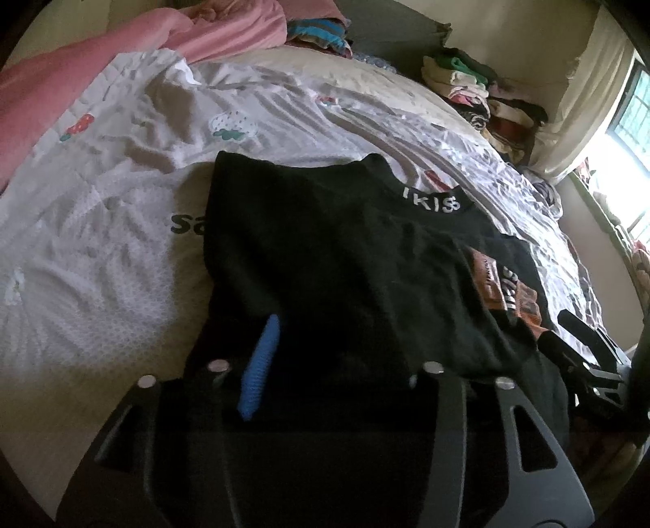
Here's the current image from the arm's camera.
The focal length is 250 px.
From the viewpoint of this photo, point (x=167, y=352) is 11 cm away.
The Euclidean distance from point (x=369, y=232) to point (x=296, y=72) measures 68 cm.
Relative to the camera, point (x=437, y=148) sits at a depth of 43 cm.
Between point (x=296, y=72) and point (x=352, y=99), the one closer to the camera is point (x=352, y=99).
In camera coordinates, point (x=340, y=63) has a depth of 92 cm.
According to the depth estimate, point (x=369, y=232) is 18 cm from the camera.
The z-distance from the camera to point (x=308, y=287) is 14 cm.
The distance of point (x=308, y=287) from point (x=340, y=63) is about 122 cm.
